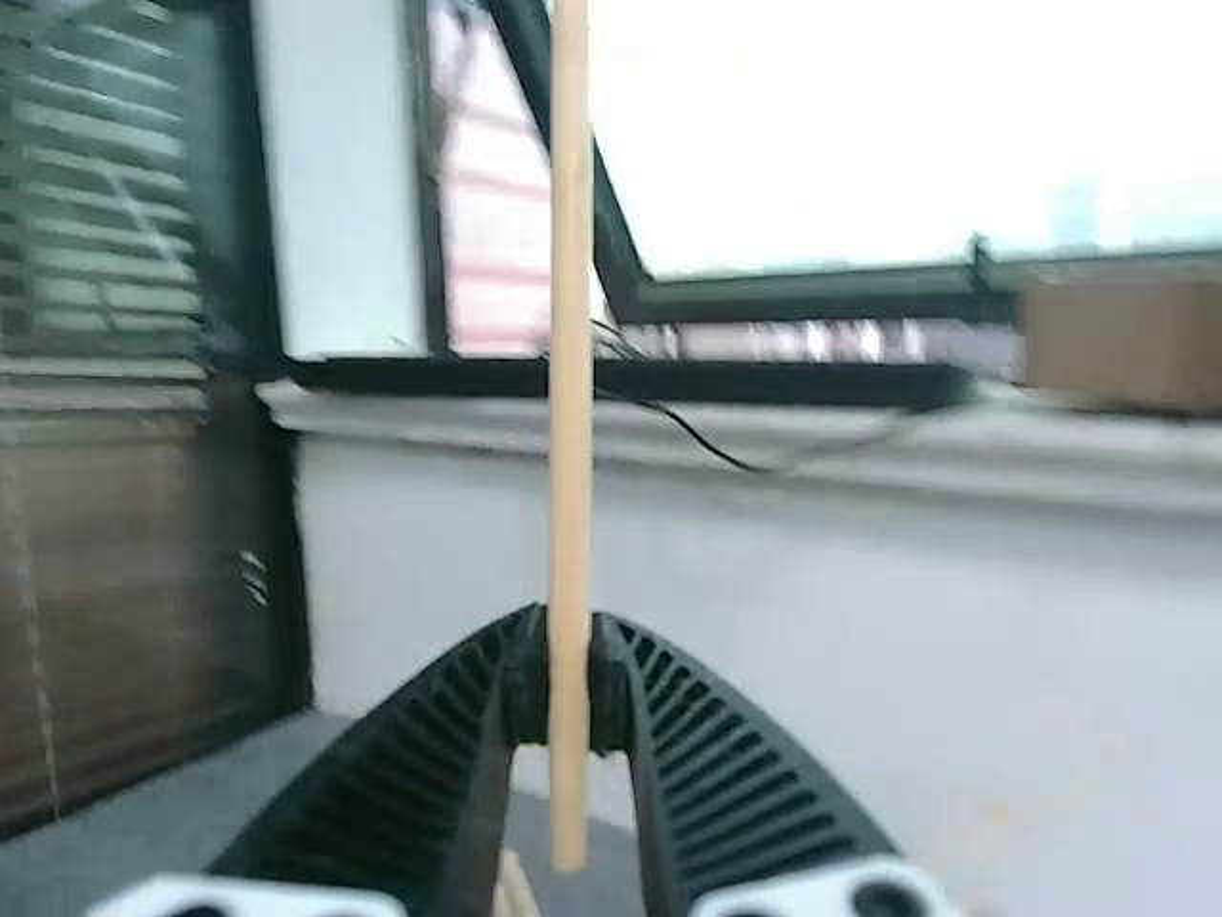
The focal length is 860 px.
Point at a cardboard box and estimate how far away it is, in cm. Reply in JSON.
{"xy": [1121, 339], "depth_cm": 36.2}
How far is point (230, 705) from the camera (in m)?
0.678
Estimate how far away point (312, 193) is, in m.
0.693
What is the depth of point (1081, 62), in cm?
60.5
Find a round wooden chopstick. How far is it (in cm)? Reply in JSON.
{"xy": [569, 696], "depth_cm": 12.4}
